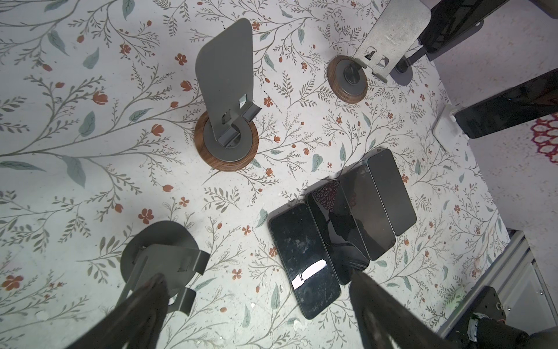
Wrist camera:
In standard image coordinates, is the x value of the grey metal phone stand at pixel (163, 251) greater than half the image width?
No
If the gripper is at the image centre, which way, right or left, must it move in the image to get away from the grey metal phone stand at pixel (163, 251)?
Right
